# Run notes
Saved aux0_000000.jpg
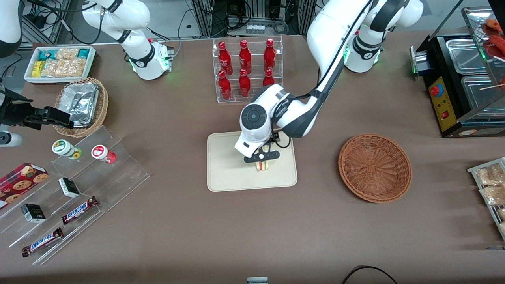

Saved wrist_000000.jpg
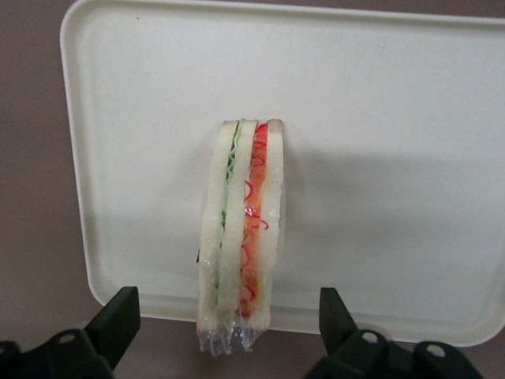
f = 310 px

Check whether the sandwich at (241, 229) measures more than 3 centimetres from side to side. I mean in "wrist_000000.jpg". yes
